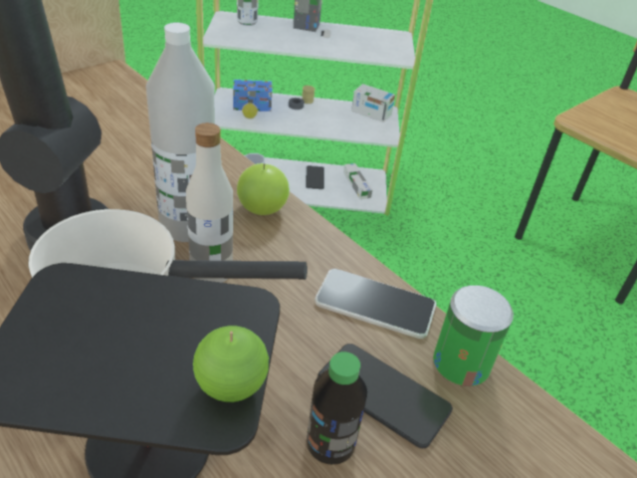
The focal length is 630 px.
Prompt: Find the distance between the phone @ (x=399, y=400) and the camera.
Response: Around 29 inches.

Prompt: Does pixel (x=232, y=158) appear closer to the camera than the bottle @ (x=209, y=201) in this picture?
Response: No.

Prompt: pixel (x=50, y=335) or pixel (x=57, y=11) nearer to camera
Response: Pixel (x=50, y=335).

